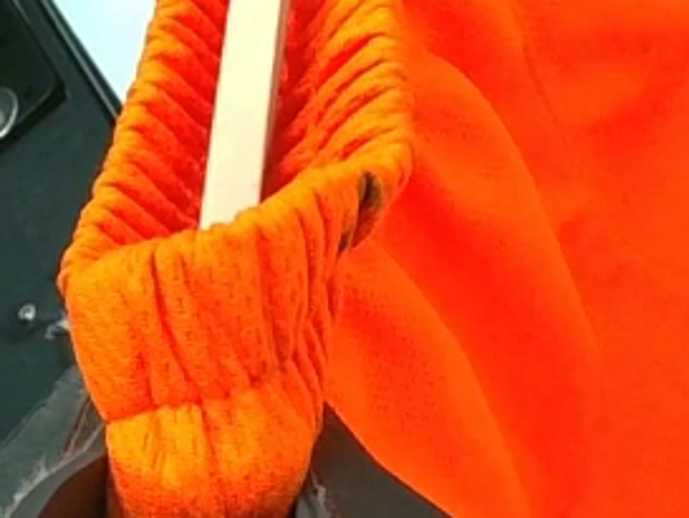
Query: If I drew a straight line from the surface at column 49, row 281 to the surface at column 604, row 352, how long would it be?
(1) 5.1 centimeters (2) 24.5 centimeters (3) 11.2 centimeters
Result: 2
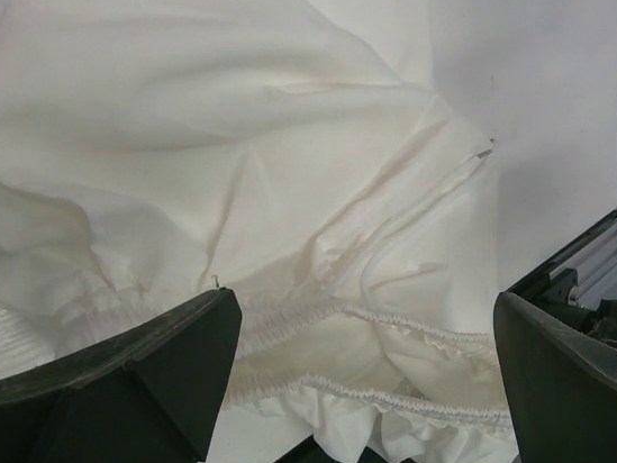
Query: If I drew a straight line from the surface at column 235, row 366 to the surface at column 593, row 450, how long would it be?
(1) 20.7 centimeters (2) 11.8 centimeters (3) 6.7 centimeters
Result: 1
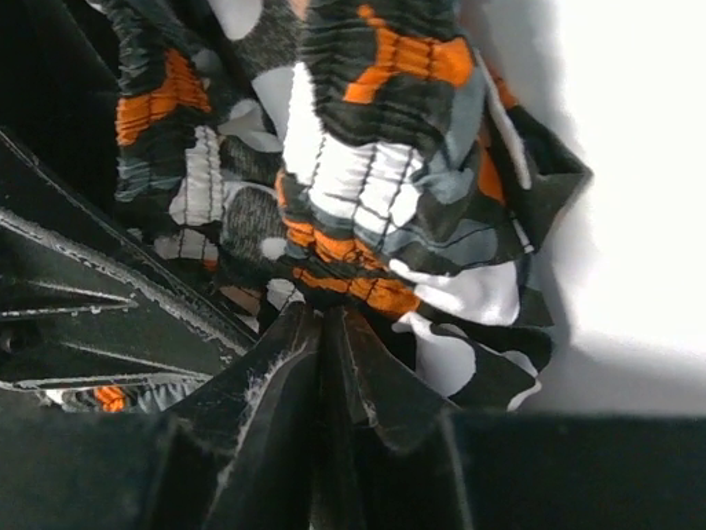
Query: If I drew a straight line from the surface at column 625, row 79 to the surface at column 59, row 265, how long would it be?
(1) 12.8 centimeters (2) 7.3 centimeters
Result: 1
